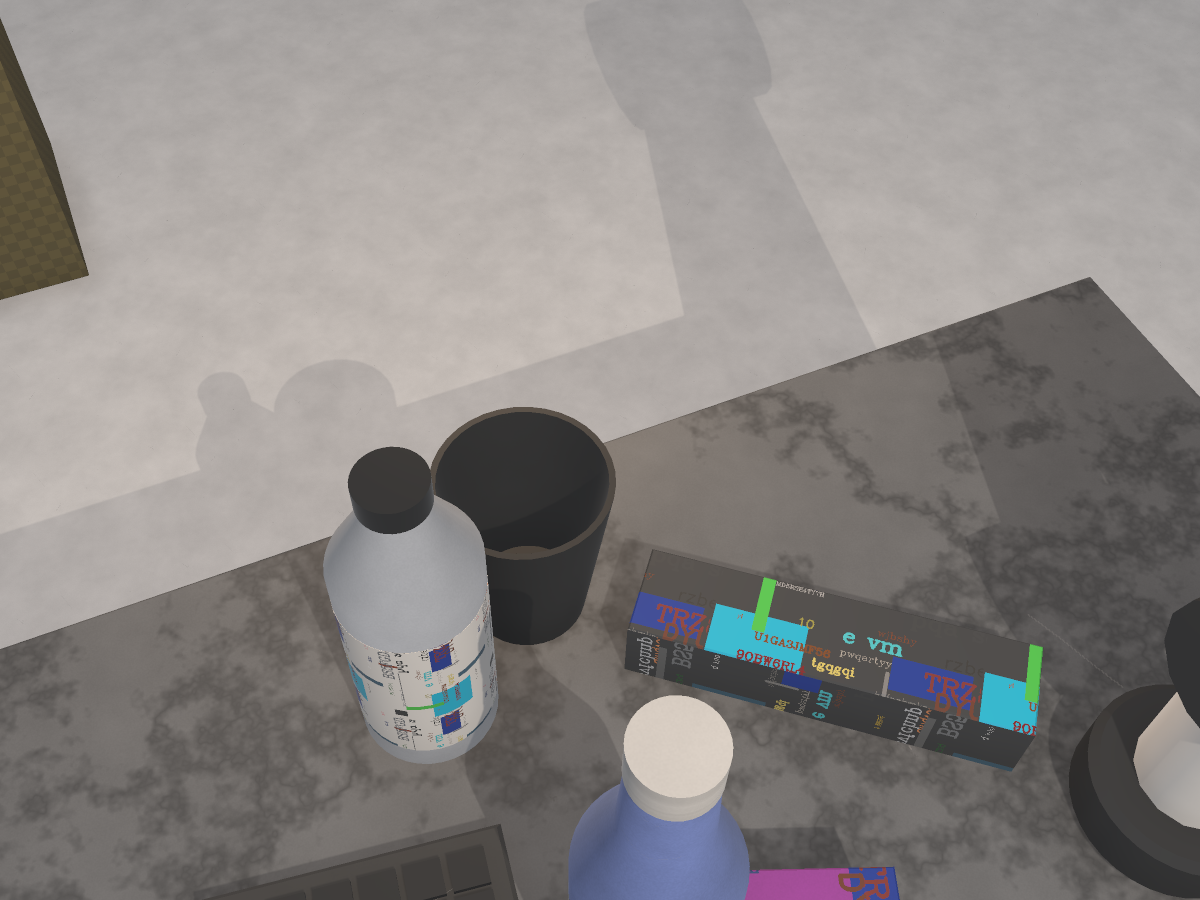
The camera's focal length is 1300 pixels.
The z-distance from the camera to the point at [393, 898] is 54.1 cm.
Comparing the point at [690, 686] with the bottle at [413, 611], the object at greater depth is the point at [690, 686].
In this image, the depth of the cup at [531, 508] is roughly 64.1 cm.
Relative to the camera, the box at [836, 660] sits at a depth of 58.6 cm.
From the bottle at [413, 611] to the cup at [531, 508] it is 15.7 cm.
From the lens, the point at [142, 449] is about 145.3 cm away.
